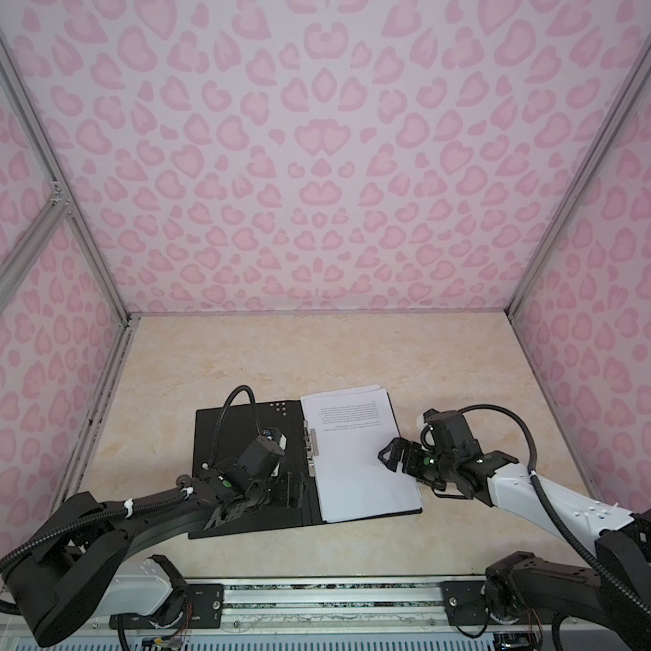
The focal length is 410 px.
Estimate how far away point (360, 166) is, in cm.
93.8
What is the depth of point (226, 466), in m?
0.695
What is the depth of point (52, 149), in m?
0.883
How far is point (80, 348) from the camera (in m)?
1.069
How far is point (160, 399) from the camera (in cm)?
105.2
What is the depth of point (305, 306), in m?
1.260
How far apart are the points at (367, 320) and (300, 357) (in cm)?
24.4
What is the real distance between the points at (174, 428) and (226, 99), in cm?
74.0
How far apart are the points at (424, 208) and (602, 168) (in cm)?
37.5
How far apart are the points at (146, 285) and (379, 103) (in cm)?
77.5
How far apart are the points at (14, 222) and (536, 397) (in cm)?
126.5
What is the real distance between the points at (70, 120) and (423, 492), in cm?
108.6
